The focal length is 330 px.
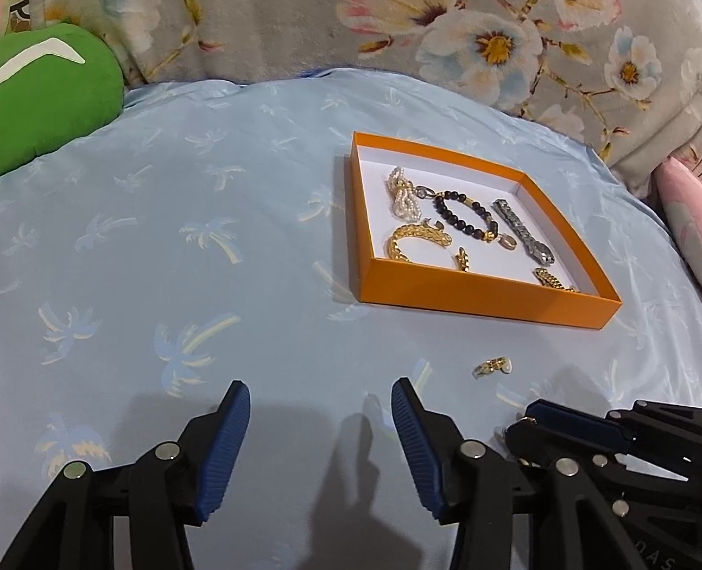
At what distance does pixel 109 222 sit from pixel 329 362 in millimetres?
193

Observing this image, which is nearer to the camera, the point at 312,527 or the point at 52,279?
the point at 312,527

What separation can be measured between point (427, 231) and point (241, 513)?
215 millimetres

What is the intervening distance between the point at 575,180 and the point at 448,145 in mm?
221

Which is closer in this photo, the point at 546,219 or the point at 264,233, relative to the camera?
the point at 264,233

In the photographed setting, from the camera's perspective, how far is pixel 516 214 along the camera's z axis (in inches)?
12.55

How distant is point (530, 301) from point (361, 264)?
10.9 cm

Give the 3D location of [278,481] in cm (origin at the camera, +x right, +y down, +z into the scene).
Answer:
(-2.6, 7.5, 10.9)

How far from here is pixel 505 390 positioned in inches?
6.28

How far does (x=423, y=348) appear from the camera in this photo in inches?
6.71

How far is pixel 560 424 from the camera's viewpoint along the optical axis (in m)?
0.125

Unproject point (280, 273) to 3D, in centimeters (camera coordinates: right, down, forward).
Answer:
(-4.1, -0.7, 19.2)

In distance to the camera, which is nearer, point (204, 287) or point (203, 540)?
point (203, 540)

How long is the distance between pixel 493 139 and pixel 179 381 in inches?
19.25

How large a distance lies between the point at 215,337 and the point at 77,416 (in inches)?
3.13

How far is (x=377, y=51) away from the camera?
0.435 metres

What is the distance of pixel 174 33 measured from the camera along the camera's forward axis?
0.354 metres

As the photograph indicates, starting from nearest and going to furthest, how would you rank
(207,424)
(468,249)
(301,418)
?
(207,424) < (301,418) < (468,249)

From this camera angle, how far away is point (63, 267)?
0.159 m

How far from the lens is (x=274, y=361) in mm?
148

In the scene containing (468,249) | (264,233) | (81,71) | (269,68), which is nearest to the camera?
(264,233)

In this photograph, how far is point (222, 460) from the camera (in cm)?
7.7

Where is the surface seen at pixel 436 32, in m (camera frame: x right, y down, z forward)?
(0.145, -0.395, 0.401)
